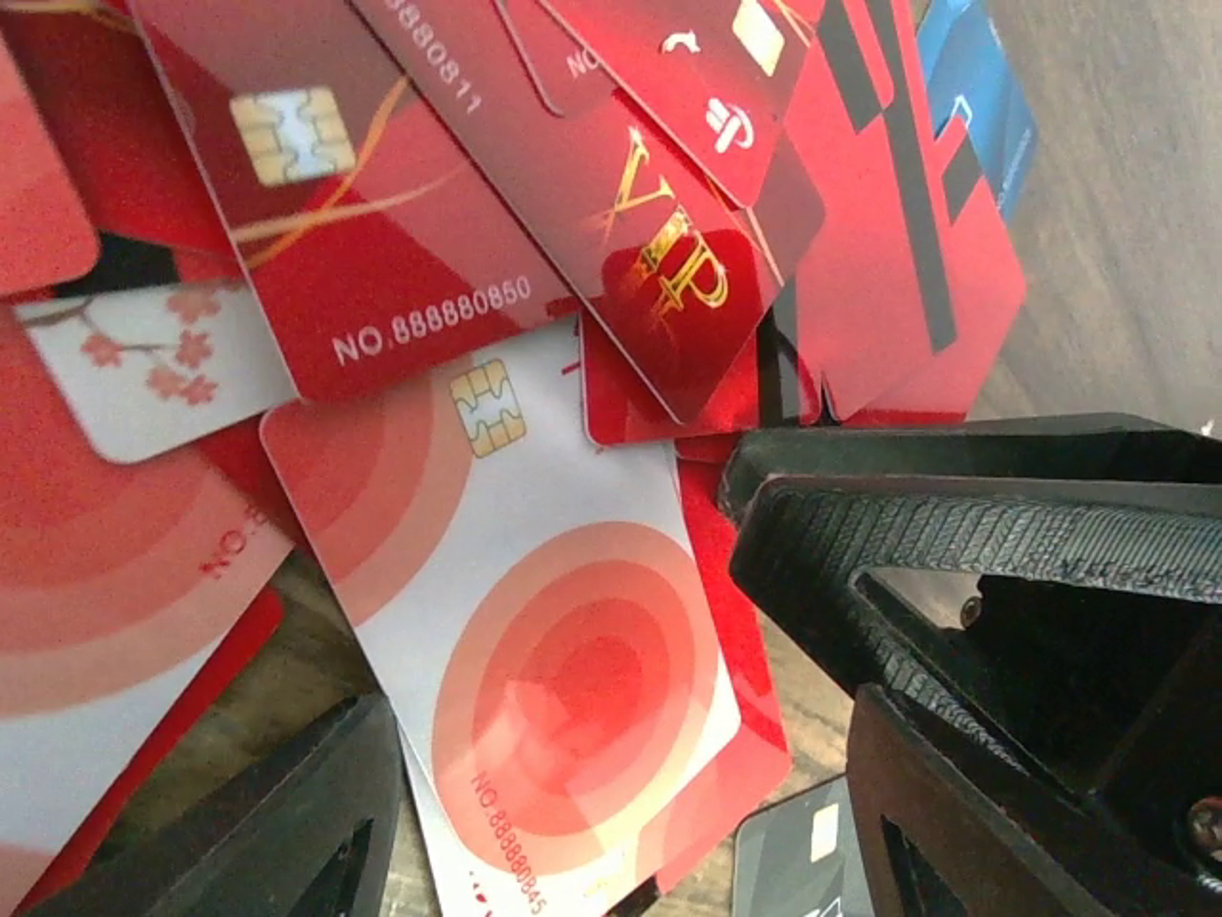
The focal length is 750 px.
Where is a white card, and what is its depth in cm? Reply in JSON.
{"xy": [159, 367], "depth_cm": 7.6}
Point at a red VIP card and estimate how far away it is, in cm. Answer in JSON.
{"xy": [388, 262], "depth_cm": 8.5}
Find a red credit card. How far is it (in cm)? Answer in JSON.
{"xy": [711, 67], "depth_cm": 11.3}
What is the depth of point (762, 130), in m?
0.122
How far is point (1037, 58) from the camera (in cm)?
19.0
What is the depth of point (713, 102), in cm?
11.4
